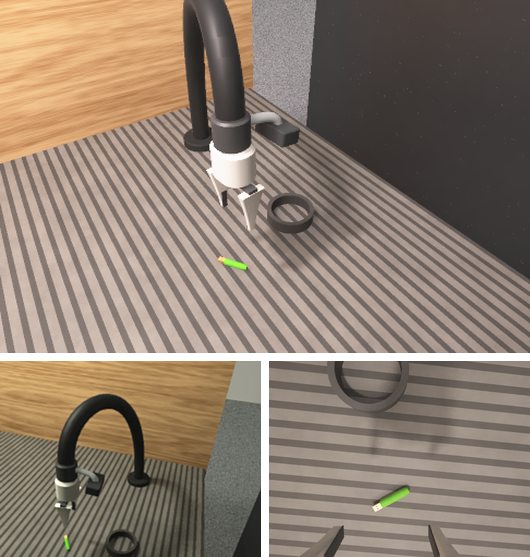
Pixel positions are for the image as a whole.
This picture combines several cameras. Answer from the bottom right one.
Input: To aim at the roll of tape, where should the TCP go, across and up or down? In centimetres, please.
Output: Move 2.6 centimetres left and 10.1 centimetres up.
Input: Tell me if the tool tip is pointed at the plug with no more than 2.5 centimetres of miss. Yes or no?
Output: Yes
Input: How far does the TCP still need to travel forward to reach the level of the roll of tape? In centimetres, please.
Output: 8.7 centimetres ahead.
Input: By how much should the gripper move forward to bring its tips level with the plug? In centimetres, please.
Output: Roughly 10.0 centimetres.
